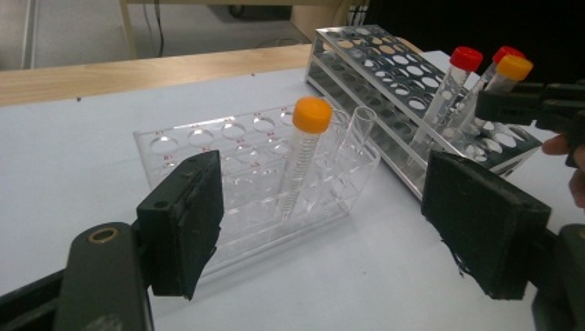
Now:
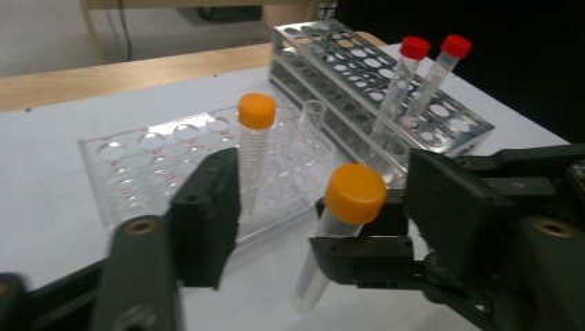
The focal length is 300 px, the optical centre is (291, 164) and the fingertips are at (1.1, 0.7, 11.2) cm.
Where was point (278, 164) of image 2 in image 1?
[320, 168]
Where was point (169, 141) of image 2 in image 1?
[217, 138]
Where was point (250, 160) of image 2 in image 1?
[299, 163]
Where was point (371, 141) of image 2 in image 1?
[411, 150]
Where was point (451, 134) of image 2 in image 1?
[496, 148]
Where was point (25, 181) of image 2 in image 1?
[76, 167]
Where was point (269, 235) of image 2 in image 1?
[305, 237]
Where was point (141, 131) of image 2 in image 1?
[191, 127]
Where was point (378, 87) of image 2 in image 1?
[420, 95]
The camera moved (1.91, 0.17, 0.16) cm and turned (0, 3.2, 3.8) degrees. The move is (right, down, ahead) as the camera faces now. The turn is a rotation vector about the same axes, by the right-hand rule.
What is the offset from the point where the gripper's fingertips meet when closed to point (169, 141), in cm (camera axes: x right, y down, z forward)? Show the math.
In image 1: (217, 138)
Lens distortion: small
With the camera's turn undone = (217, 138) rotated by (0, -3.2, -3.8) degrees = (197, 143)
Disparity in x = 197 − 169 = 28 px
Pixels from centre = 197 − 291 = -94 px
Depth = (focal length × move right − pixels from centre × move ahead) ÷ disparity = (300 × 1.91 − (-94) × 0.16) ÷ 28 = (573 − (-15.04)) ÷ 28 = 588.04 ÷ 28 = 21.0 cm
Right of the camera = (x − centre x) × depth ÷ focal length = (169 − 291) × 21.0 ÷ 300 = -8.5 cm
Down from the camera = (y − centre y) × depth ÷ focal length = (141 − 164) × 21.0 ÷ 300 = -1.6 cm
Offset = (right, down, depth) − fingertips = (-8.5, -1.6, 21.0) − (1.1, 0.7, 11.2) = (-9.6, -2.3, 9.8) cm
Would closing now pinch that exact spot? no
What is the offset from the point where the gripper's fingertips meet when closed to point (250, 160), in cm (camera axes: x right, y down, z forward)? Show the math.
In image 1: (299, 163)
Lens distortion: small
With the camera's turn undone = (299, 163) rotated by (0, -3.2, -3.8) degrees = (282, 163)
Disparity in x = 282 − 250 = 32 px
Pixels from centre = 282 − 291 = -9 px
Depth = (focal length × move right − pixels from centre × move ahead) ÷ disparity = (300 × 1.91 − (-9) × 0.16) ÷ 32 = (573 − (-1.44)) ÷ 32 = 574.44 ÷ 32 = 18.0 cm
Right of the camera = (x − centre x) × depth ÷ focal length = (250 − 291) × 18.0 ÷ 300 = -2.5 cm
Down from the camera = (y − centre y) × depth ÷ focal length = (160 − 164) × 18.0 ÷ 300 = -0.2 cm
Offset = (right, down, depth) − fingertips = (-2.5, -0.2, 18.0) − (1.1, 0.7, 11.2) = (-3.6, -0.9, 6.8) cm
Would closing now pinch that exact spot? no
